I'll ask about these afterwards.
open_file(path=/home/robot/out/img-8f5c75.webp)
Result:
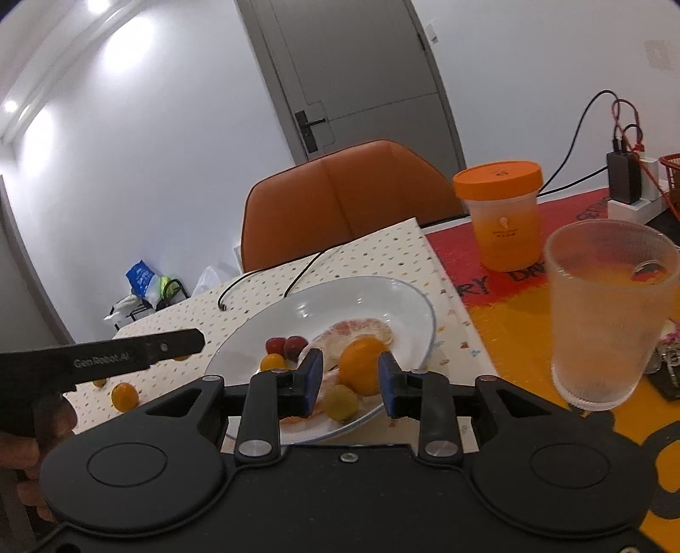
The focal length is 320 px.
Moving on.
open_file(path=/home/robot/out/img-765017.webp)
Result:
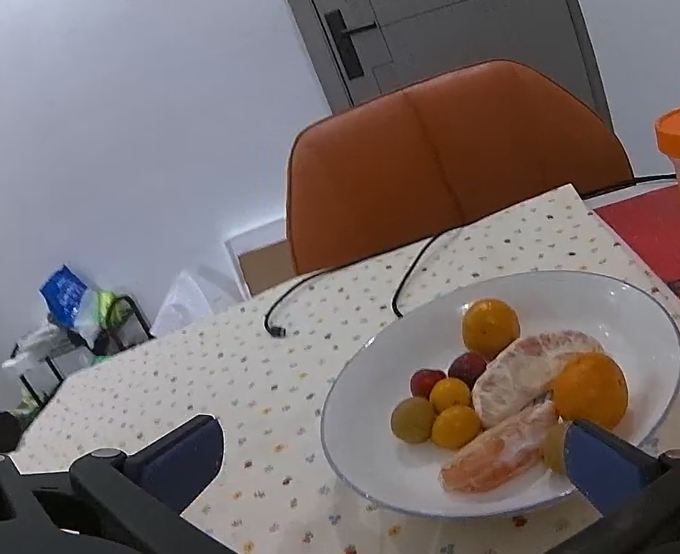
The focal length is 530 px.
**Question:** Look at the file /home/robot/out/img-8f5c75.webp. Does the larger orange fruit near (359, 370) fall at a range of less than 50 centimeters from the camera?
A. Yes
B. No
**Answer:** A

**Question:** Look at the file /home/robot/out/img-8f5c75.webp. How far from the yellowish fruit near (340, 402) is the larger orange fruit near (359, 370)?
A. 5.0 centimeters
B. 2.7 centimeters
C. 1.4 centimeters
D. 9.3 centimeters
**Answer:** B

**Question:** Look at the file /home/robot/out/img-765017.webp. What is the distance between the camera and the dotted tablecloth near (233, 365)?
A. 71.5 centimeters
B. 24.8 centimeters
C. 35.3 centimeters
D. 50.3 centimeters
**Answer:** D

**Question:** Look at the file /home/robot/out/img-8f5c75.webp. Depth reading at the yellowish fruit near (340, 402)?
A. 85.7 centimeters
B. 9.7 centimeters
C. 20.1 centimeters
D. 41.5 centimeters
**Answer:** C

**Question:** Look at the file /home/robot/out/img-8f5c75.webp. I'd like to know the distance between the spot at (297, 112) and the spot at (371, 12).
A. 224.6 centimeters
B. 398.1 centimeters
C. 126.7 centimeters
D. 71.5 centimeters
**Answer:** D

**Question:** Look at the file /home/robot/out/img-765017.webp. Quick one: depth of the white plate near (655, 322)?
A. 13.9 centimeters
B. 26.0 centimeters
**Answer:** B

